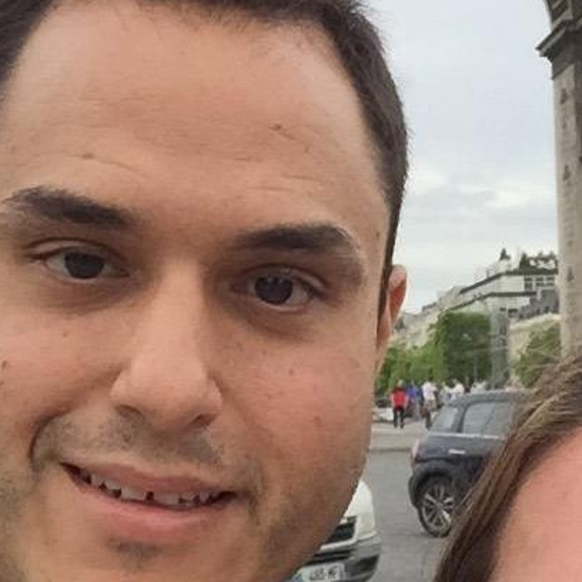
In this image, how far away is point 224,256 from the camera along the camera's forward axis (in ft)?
3.76

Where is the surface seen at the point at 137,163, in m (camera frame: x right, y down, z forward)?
(-0.13, -0.11, 1.14)

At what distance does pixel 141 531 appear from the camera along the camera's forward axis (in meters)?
1.11

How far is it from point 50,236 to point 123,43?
0.18 metres

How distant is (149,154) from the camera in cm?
114

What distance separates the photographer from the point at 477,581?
1.16 m

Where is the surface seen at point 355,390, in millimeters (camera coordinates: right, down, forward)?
(57, 87, 1179)

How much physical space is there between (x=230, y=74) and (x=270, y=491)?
357 millimetres

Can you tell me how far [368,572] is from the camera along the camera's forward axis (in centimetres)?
713

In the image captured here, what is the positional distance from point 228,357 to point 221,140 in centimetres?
18

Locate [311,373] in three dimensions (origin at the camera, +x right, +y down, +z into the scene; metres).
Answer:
(0.02, 0.07, 1.15)

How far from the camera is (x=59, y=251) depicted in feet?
3.80

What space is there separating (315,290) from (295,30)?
0.77 ft

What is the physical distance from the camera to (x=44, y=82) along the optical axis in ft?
3.92

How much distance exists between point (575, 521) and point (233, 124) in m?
0.44

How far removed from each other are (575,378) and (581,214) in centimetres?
1964

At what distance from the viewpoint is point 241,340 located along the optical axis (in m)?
1.14

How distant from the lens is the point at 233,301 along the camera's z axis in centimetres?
116
